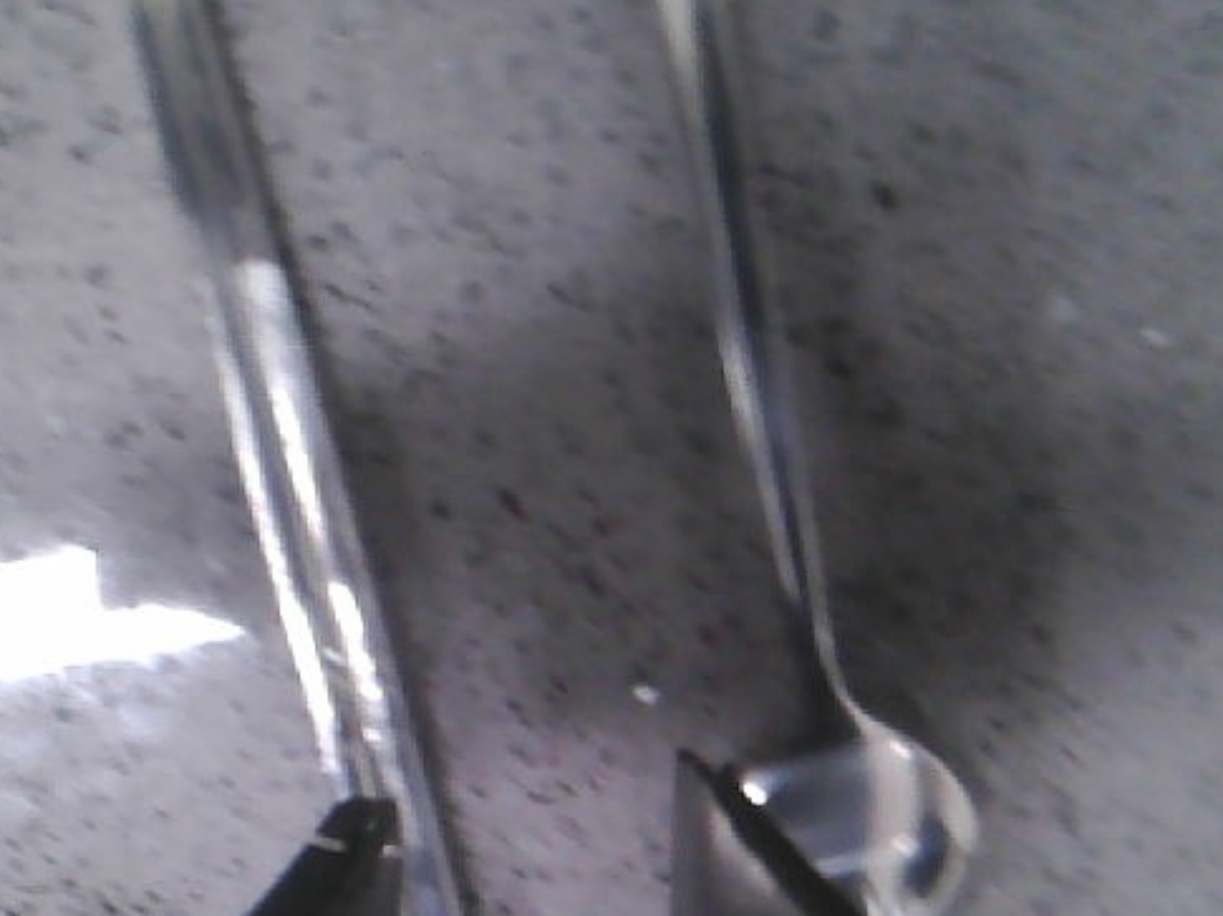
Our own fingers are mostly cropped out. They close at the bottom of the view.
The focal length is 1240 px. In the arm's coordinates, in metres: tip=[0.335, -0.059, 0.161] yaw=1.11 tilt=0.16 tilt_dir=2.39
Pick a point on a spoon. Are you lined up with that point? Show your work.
Spoon: at (866, 801)
Spot straight below the gripper: (529, 707)
Error right in the image ≈ 0.045 m
Error up in the image ≈ -0.014 m
Image right, in the arm's axes = (cos(yaw), sin(yaw)) = (cos(1.11), sin(1.11)) = (0.445, 0.896)
Image up, in the arm's axes = (-sin(yaw), cos(yaw)) = (-0.896, 0.445)
Move = error right · image right + error up · image up = 0.045 · (0.445, 0.896) + (-0.014) · (-0.896, 0.445) = (0.033, 0.034) m
New position = tip + move = (0.335, -0.059) + (0.033, 0.034) = (0.368, -0.025) m
Distance to move = √(0.033² + 0.034²) = 0.047 m
Lined up (within 0.02 m)? 0.047 ≥ 0.02, so no
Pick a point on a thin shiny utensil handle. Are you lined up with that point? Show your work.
Thin shiny utensil handle: at (288, 460)
Spot straight below the gripper: (529, 707)
Error right in the image ≈ -0.029 m
Error up in the image ≈ 0.035 m
Image right, in the arm's axes = (cos(yaw), sin(yaw)) = (cos(1.11), sin(1.11)) = (0.445, 0.896)
Image up, in the arm's axes = (-sin(yaw), cos(yaw)) = (-0.896, 0.445)
Move = error right · image right + error up · image up = -0.029 · (0.445, 0.896) + 0.035 · (-0.896, 0.445) = (-0.044, -0.010) m
New position = tip + move = (0.335, -0.059) + (-0.044, -0.010) = (0.291, -0.069) m
Distance to move = √((-0.044)² + (-0.010)²) = 0.045 m
Lined up (within 0.02 m)? 0.045 ≥ 0.02, so no
